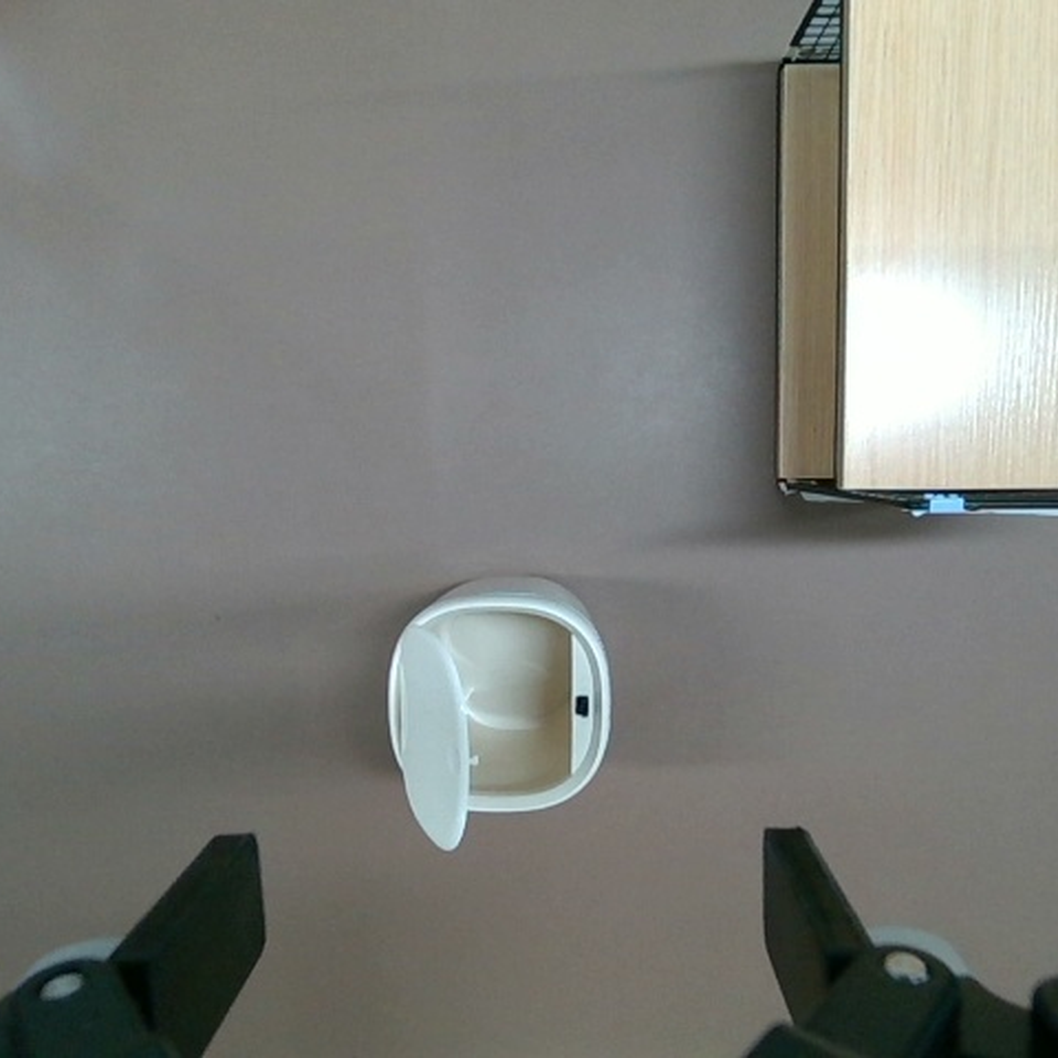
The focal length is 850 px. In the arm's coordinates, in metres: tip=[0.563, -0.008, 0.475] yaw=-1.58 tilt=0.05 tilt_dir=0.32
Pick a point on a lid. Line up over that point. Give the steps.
Lid: pixel (435, 750)
Spot straight below the gripper: (574, 547)
Gap right in the image ≈ -0.083 m
Gap up in the image ≈ -0.107 m
Image right, in the arm's axes = (cos(yaw), sin(yaw)) = (cos(-1.58), sin(-1.58)) = (-0.009, -1.000)
Image up, in the arm's axes = (-sin(yaw), cos(yaw)) = (1.000, -0.009)
Move = gap right * image right + gap up * image up = -0.083 * (-0.009, -1.000) + (-0.107) * (1.000, -0.009) = (-0.106, 0.084) m
Goal = tip + move = (0.563, -0.008) + (-0.106, 0.084) = (0.457, 0.076) m
Distance to move = sqrt((-0.106)^2 + 0.084^2) = 0.135 m
Lined up already (within 0.02 m)? 0.135 >= 0.02, so no
